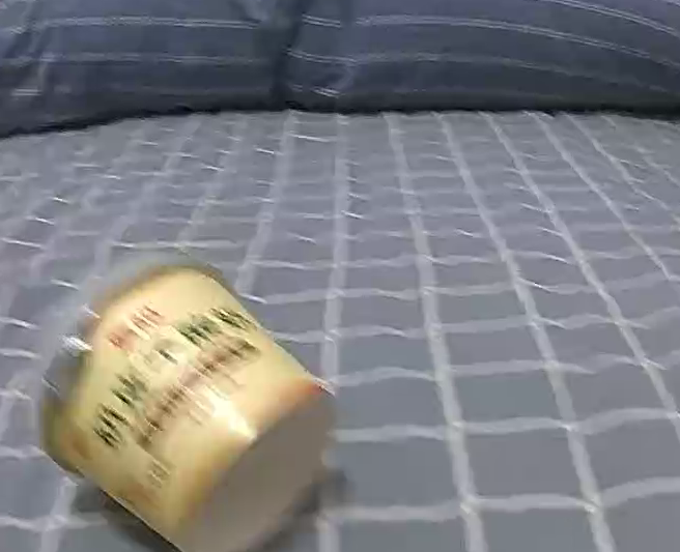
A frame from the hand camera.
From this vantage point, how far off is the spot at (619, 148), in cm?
57.8 cm.
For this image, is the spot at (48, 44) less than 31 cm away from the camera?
No.
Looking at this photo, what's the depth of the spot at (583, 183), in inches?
19.3 in.
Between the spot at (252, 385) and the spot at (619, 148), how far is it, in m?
0.529 m.
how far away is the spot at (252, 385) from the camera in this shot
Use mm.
169 mm.
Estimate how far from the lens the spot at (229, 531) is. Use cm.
17.6 cm.
